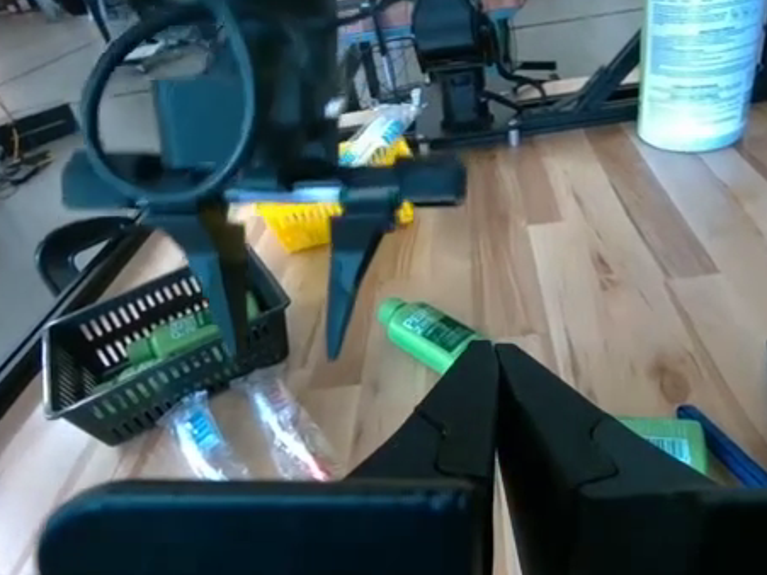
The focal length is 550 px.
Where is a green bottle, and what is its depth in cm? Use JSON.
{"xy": [431, 335], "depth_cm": 37.0}
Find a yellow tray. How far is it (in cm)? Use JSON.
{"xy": [298, 220], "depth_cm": 50.7}
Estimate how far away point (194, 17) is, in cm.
22.4
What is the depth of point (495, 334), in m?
0.395
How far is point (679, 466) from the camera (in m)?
0.061
